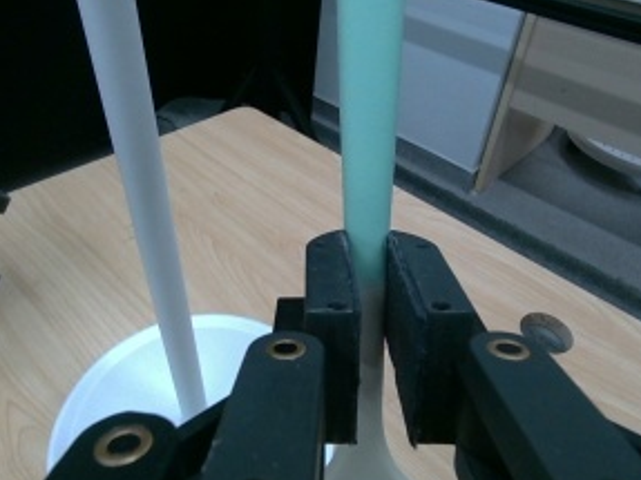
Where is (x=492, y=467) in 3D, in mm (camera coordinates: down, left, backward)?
(33, -25, -69)

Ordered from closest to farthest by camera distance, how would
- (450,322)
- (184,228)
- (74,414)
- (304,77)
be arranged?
(450,322) → (74,414) → (184,228) → (304,77)

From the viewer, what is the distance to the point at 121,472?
5.1cm

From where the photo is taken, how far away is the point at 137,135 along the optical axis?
195 mm

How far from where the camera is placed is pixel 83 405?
1.210 ft

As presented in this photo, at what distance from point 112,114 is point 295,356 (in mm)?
156

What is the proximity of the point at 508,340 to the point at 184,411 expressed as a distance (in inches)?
12.34

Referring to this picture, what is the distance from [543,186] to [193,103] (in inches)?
54.43

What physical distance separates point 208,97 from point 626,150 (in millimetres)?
1490

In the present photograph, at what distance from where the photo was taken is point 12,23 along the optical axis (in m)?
1.322

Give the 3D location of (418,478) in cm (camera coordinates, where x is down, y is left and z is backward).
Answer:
(17.5, -7.2, -35.3)

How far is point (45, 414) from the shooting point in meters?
0.374

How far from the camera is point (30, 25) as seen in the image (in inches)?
53.32

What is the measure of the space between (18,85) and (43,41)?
0.486 feet

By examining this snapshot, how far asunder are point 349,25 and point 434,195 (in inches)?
65.65

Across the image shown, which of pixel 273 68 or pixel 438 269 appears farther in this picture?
pixel 273 68

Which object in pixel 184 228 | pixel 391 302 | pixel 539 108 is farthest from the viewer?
pixel 539 108

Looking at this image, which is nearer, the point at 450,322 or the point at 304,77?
the point at 450,322

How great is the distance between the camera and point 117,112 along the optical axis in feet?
0.615

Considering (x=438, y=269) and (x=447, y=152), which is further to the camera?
(x=447, y=152)

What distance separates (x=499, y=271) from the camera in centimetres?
52.1

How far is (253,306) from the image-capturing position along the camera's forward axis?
46.6 cm

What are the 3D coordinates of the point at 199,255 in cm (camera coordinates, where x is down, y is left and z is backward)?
(1.7, 12.8, -51.7)
